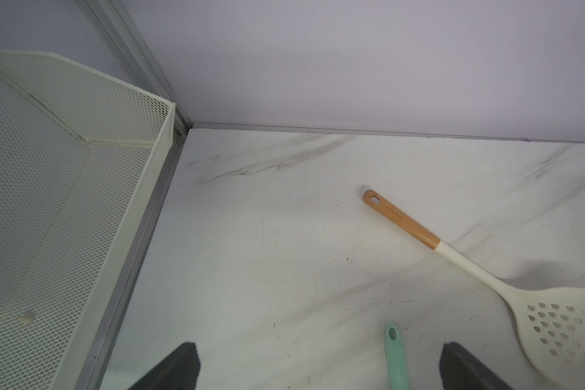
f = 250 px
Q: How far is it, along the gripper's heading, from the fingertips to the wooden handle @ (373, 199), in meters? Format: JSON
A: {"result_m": 0.292}
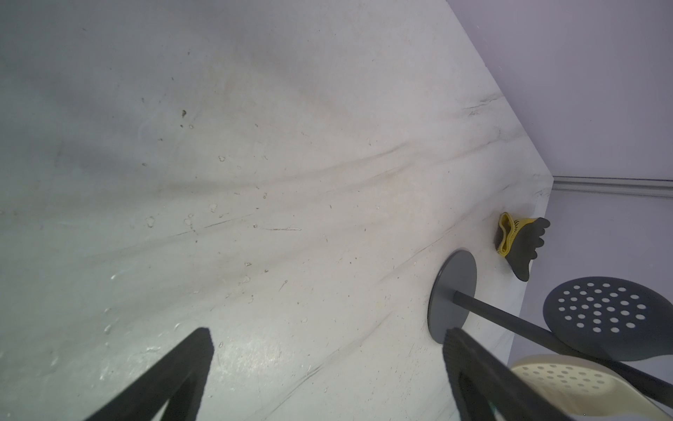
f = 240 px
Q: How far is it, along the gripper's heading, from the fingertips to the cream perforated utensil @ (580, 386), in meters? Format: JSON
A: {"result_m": 0.085}
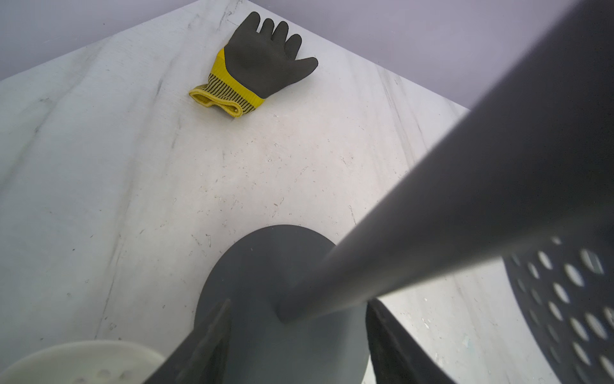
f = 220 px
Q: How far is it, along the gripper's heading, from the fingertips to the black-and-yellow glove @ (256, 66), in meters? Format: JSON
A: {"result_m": 0.274}
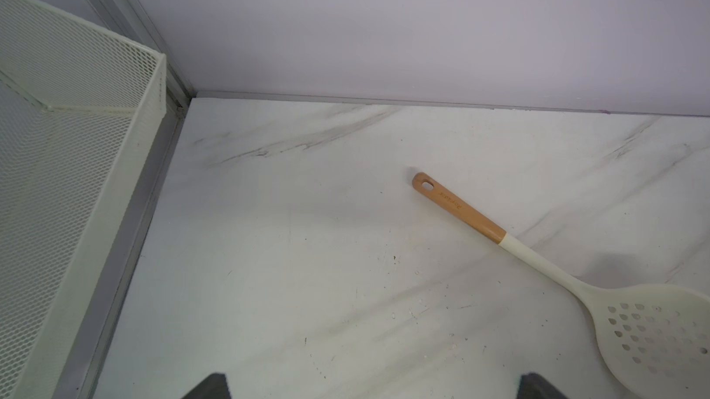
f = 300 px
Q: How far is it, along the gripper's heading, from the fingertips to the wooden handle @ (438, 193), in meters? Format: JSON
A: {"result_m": 0.272}
